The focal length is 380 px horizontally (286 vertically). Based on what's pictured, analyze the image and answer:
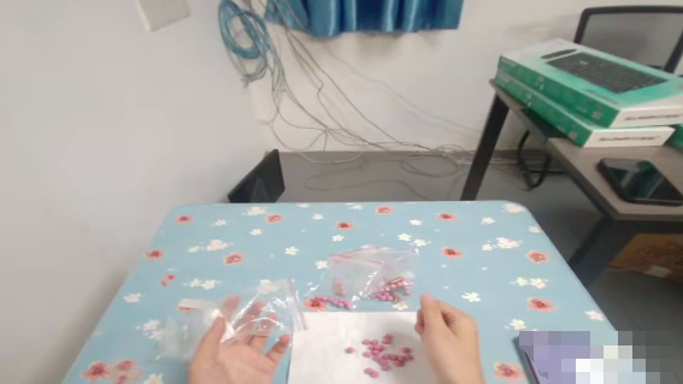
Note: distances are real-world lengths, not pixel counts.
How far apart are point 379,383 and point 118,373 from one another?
0.28 m

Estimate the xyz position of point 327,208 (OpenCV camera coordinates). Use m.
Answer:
(-0.026, 0.041, 0.662)

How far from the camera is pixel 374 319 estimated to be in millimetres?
429

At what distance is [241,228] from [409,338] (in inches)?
13.40

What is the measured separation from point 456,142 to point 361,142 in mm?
557

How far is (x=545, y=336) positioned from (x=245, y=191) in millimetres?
1152

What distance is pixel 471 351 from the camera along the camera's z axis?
0.33 meters

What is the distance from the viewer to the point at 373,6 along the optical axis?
1.74m

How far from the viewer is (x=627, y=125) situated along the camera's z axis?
0.72 metres

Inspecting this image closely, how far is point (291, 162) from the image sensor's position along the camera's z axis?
2156mm

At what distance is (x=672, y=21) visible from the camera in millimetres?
1740

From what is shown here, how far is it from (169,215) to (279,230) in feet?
0.66

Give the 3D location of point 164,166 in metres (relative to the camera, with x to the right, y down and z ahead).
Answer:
(-0.518, -0.095, 1.137)

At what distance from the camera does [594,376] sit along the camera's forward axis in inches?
13.77

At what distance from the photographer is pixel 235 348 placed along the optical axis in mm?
337

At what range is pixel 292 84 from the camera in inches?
81.19

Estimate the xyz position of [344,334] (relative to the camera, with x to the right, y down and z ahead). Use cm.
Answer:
(0.3, 21.5, 40.7)
